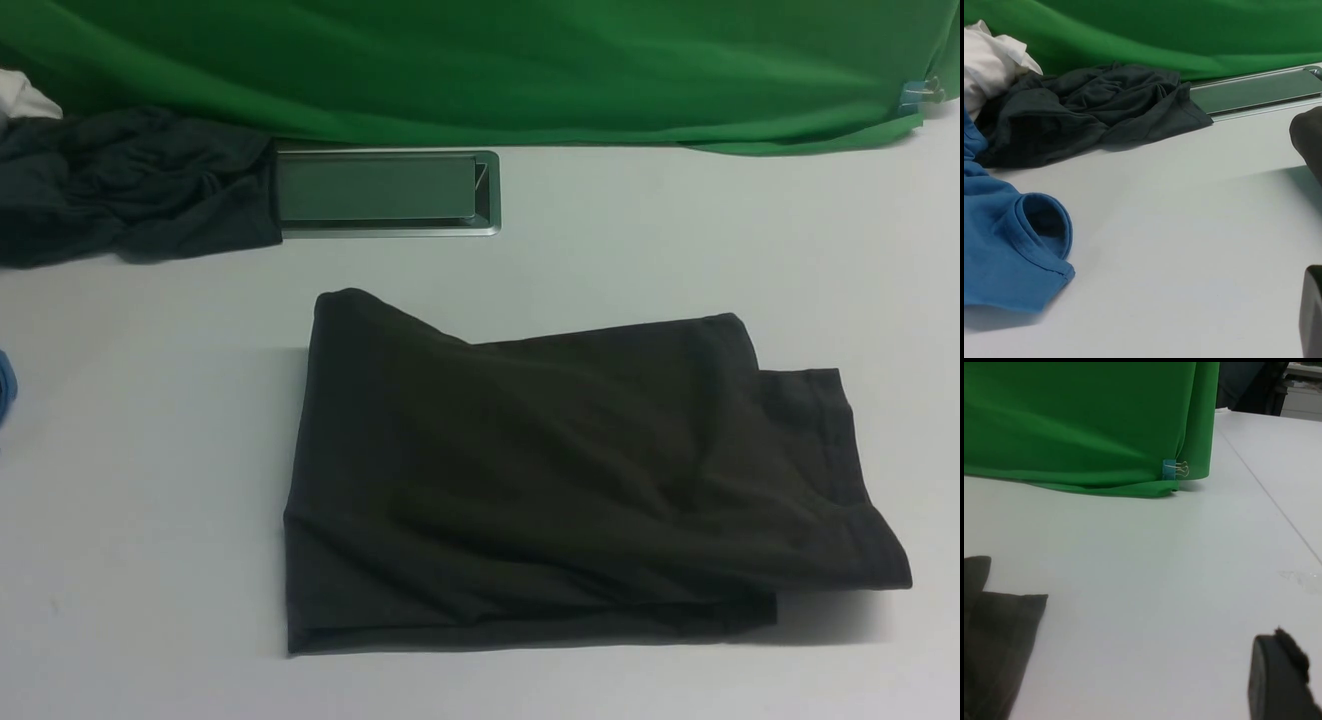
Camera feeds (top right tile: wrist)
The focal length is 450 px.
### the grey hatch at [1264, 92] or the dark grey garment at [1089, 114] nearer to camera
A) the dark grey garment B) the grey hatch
A

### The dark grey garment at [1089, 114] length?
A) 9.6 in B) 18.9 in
A

